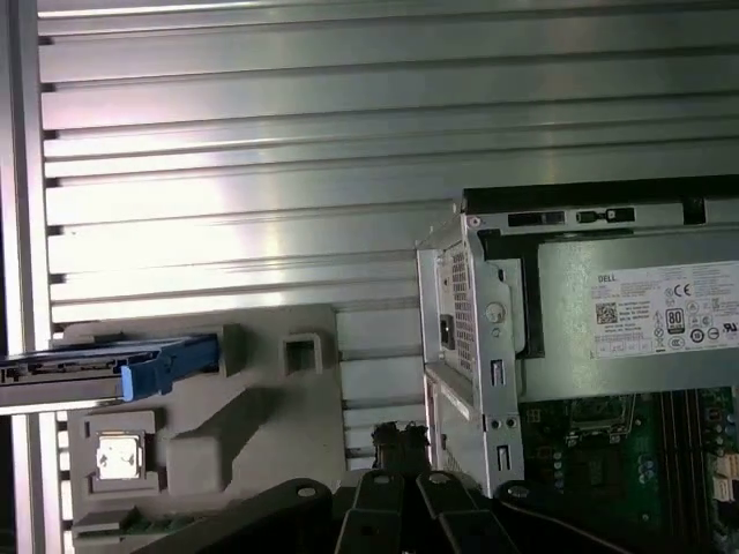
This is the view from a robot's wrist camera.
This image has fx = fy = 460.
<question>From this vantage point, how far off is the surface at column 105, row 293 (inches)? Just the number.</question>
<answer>14.5</answer>
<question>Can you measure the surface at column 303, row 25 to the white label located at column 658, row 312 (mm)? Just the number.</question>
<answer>341</answer>
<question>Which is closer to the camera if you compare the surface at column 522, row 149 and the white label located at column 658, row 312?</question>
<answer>white label located at column 658, row 312</answer>
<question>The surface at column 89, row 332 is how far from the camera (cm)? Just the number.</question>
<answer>35.8</answer>
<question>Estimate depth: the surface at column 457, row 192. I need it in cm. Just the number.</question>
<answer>37.6</answer>
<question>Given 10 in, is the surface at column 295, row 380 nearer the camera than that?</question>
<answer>no</answer>
